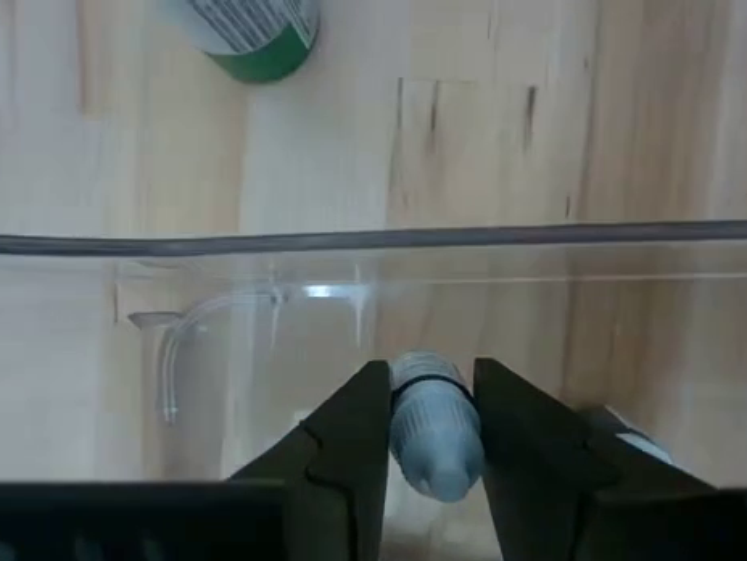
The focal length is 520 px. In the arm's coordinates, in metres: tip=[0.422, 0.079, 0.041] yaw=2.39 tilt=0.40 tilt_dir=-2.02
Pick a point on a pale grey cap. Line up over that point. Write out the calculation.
Pale grey cap: pixel (433, 444)
Where the gripper would land: (437, 386)
Error right in the image: about 0.000 m
Error up in the image: about -0.008 m
Image right, in the arm's axes = (cos(yaw), sin(yaw)) = (cos(2.39), sin(2.39)) = (-0.731, 0.683)
Image up, in the arm's axes = (-sin(yaw), cos(yaw)) = (-0.683, -0.731)
Move = error right * image right + error up * image up = 0.000 * (-0.731, 0.683) + (-0.008) * (-0.683, -0.731) = (0.005, 0.006) m
Goal = tip + move = (0.422, 0.079) + (0.005, 0.006) = (0.427, 0.085) m
Length of the move = sqrt(0.005^2 + 0.006^2) = 0.008 m
Lined up before moving (within 0.02 m)? 0.008 < 0.02, so yes
